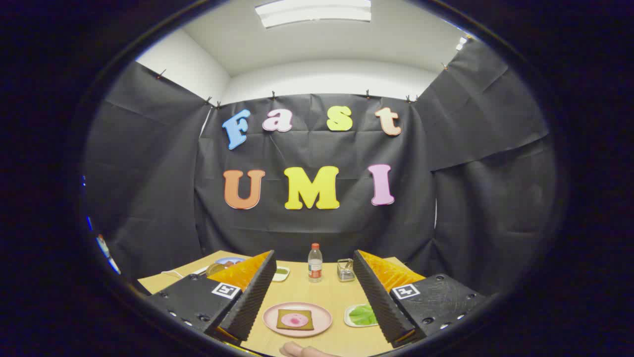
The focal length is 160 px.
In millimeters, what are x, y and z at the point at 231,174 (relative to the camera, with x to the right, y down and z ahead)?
(-653, -62, 1019)

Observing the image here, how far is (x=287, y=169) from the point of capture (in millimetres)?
1041

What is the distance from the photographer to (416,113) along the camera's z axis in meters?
1.047

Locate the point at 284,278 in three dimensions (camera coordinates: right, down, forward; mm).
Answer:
(-170, 508, 588)

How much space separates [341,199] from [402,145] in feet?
2.090

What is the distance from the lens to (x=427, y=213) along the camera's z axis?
92.2cm

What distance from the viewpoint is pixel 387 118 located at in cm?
108.9

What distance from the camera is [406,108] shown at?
1073mm

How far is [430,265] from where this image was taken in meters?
0.810

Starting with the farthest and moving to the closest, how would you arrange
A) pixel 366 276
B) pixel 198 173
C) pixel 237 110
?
pixel 237 110 → pixel 198 173 → pixel 366 276

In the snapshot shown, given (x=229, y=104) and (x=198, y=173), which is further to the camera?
(x=229, y=104)

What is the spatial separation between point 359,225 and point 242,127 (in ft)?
3.951

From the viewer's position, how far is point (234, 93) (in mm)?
1466

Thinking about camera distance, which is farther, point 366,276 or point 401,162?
point 401,162

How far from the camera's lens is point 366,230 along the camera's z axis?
97.8 centimetres

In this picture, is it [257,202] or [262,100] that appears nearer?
[257,202]

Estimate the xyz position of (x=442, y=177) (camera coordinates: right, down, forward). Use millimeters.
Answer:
(830, -40, 867)

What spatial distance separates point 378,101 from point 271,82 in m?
1.239

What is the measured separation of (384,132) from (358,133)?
7.93 inches

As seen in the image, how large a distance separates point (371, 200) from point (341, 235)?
1.079 feet

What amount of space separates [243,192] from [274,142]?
1.508 ft

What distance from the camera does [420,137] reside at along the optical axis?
1.012 meters

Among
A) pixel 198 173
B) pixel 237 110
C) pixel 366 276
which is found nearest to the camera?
pixel 366 276
